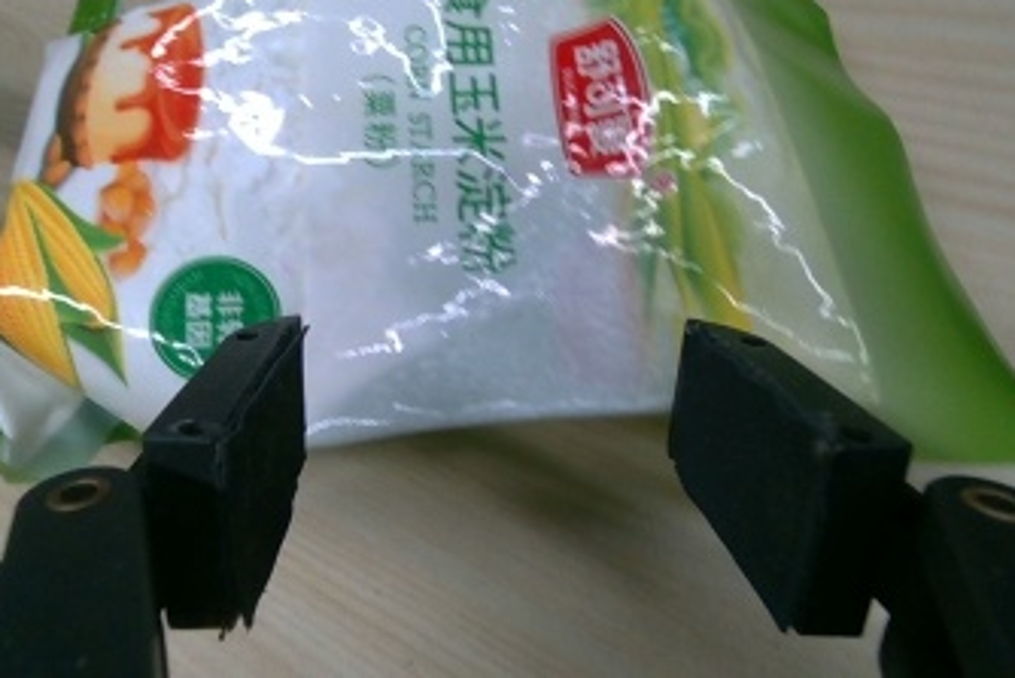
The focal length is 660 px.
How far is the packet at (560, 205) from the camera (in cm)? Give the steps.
Actual size ≈ 18.7 cm
Edge pixels: (8, 215), (913, 199)
Size in pixels = √((913 - 8)² + (215 - 199)²) = 905 px
Distance = focal length · actual size / size in pixels = 660 · 18.7 / 905 = 13.6 cm
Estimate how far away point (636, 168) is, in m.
0.131
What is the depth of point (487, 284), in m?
0.128
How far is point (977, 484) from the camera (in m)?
0.064
